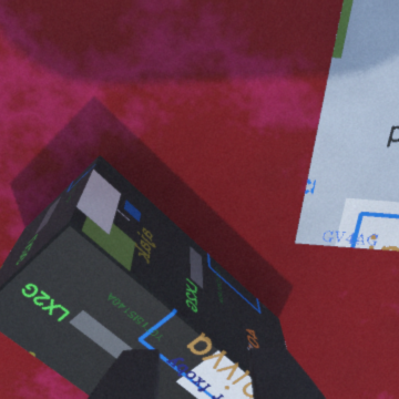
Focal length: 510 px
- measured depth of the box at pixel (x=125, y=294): 0.14 m
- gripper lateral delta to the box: left by 0.02 m
